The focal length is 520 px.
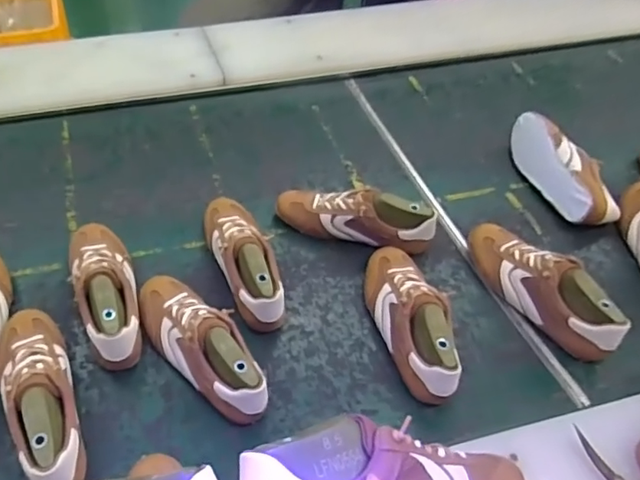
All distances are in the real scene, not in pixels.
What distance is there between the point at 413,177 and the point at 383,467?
0.756 m

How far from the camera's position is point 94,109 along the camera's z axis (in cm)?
107.5

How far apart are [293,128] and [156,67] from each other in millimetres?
335

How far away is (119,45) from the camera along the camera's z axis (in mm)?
1156

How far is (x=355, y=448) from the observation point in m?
0.390

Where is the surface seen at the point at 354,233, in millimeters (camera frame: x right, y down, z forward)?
(55, -9, 895)

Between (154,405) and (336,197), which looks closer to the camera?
(154,405)

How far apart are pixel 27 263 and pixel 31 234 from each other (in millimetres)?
65

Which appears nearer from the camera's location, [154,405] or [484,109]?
[154,405]

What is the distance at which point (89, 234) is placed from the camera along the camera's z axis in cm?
78.0

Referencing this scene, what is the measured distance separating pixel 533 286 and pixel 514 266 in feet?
0.149

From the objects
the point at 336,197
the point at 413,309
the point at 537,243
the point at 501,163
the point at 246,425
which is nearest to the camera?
the point at 246,425

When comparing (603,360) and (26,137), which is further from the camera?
(26,137)

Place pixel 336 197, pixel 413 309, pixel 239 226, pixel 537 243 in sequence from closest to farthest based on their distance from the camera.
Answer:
1. pixel 413 309
2. pixel 239 226
3. pixel 336 197
4. pixel 537 243

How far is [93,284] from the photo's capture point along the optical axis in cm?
66.2

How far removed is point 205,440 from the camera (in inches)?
25.24

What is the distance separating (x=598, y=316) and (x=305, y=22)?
994 millimetres

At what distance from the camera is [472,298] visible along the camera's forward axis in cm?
87.6

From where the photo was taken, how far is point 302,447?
365 mm

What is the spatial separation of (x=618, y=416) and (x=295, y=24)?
1119mm

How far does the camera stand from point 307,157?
1051mm

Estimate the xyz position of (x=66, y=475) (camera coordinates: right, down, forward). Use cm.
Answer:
(-28.0, 26.2, 53.3)

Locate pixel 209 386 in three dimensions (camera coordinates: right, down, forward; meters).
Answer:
(-0.142, 0.189, 0.647)
